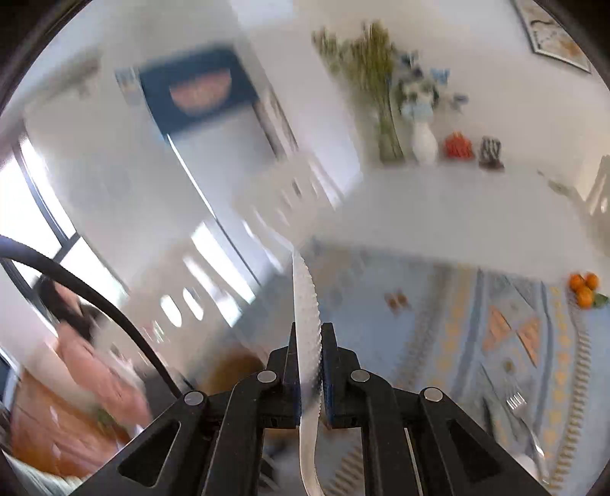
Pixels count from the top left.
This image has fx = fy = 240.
* **depth at point x=207, y=219:** 36.7 in
* **measured depth of point x=416, y=182:** 23.7 in
* **depth reading for point x=199, y=225:** 35.1 in
